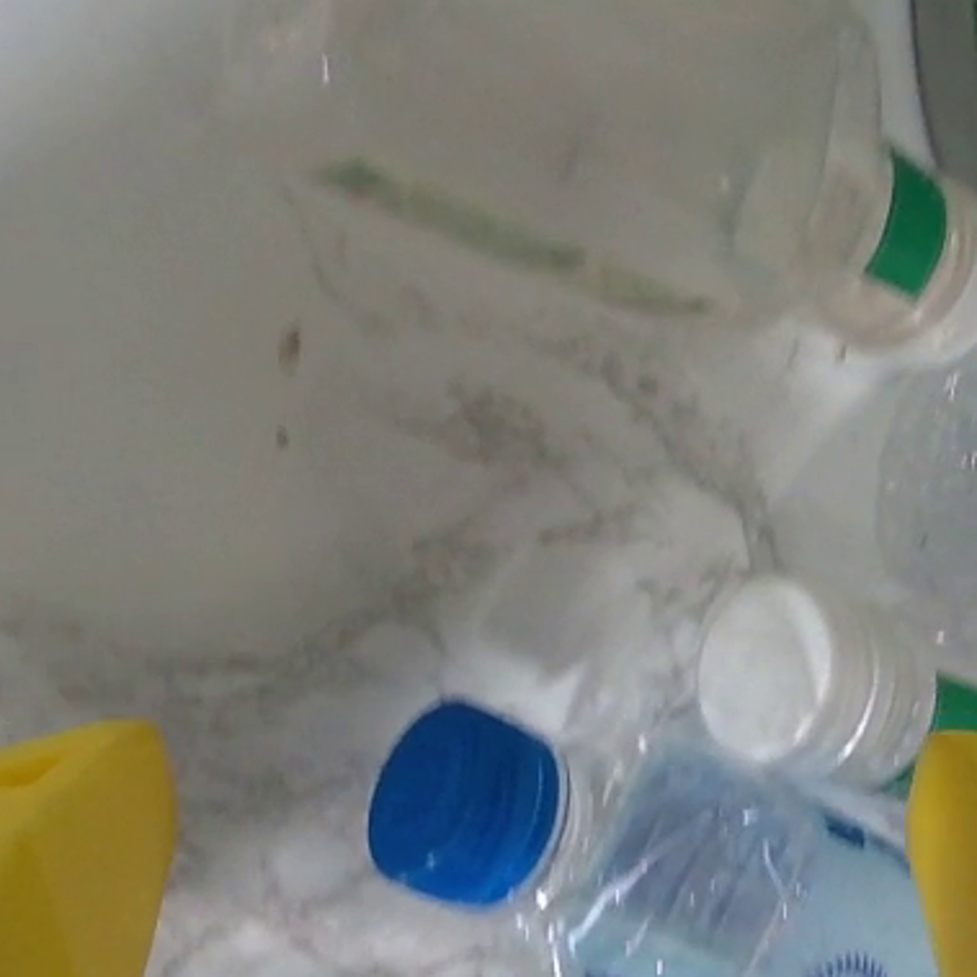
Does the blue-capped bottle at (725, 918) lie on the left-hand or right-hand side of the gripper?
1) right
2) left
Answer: 1
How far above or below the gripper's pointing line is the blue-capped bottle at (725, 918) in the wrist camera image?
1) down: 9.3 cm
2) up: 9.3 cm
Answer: 1
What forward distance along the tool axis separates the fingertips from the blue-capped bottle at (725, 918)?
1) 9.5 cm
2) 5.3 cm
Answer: 2
